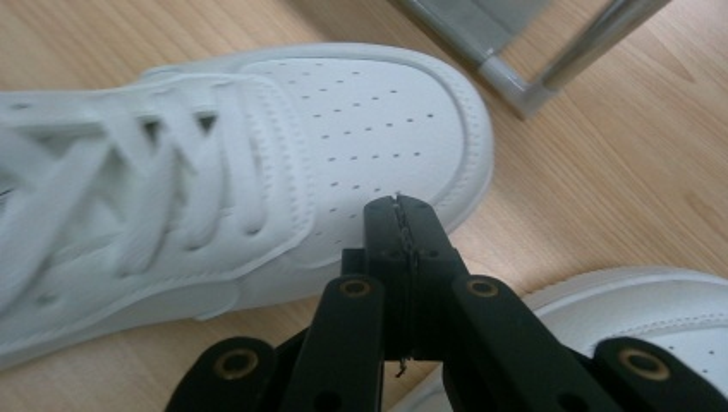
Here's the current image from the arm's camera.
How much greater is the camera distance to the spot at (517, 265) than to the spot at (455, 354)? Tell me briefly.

10.8 cm behind.

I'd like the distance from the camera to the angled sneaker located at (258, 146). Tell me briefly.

Its depth is about 10.9 cm.

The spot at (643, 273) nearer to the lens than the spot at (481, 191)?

no

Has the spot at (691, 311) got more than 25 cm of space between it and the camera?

no

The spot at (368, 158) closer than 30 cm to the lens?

yes

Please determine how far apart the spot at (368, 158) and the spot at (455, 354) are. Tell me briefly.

That's roughly 6.8 cm.

